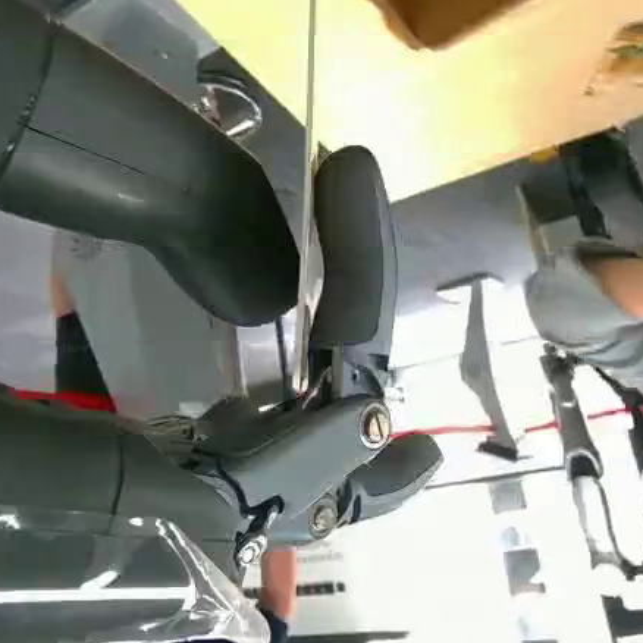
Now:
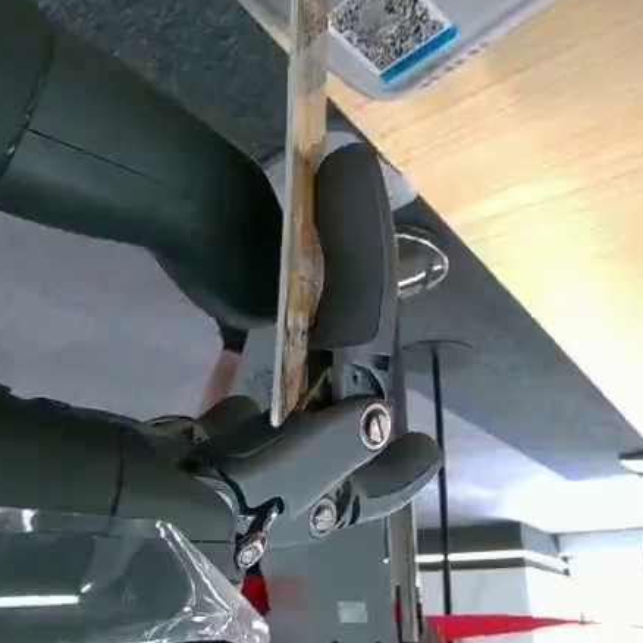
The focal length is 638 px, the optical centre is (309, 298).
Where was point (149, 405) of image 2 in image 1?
out of view
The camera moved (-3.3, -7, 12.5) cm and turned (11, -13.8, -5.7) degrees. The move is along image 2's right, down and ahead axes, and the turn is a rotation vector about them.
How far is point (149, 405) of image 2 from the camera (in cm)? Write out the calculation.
In image 1: out of view, so can't triangulate
Depth by eye: about 280.8 cm
